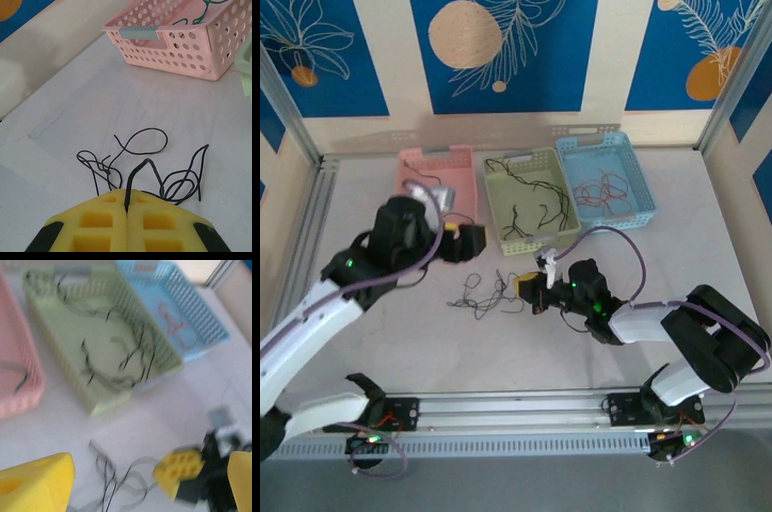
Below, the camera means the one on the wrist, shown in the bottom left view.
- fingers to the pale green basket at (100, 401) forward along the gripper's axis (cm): 20.2
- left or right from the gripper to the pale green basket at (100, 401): left
